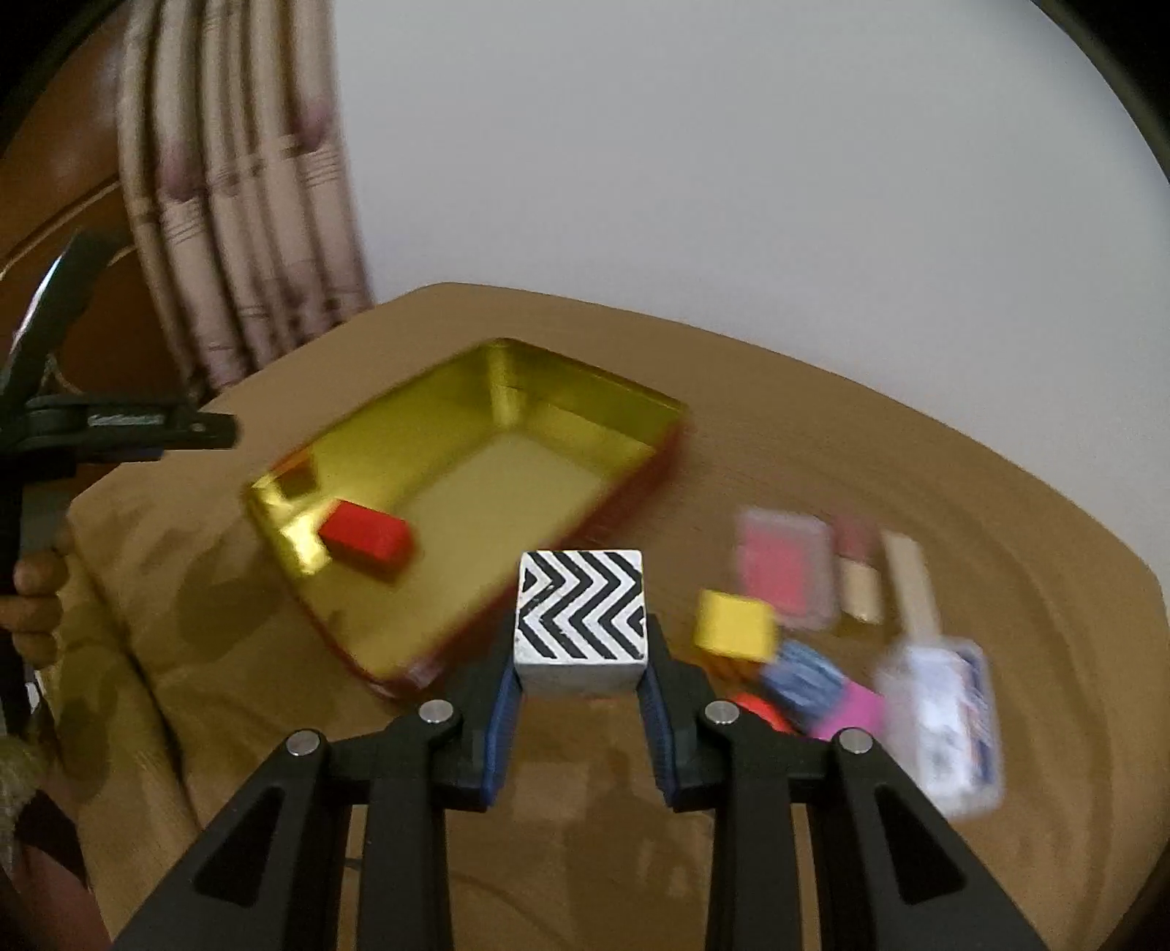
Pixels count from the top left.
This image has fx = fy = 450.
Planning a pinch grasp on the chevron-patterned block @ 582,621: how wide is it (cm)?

3.1 cm or so.

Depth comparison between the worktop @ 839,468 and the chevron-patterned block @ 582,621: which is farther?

The worktop is further.

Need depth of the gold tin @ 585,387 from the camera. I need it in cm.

That's 33.3 cm.

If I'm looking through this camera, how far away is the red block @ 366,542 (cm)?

24.2 cm from the camera.

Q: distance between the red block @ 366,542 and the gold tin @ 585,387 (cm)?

I'd say 19.2 cm.

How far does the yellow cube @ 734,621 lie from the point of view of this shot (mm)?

Estimated at 197 mm.

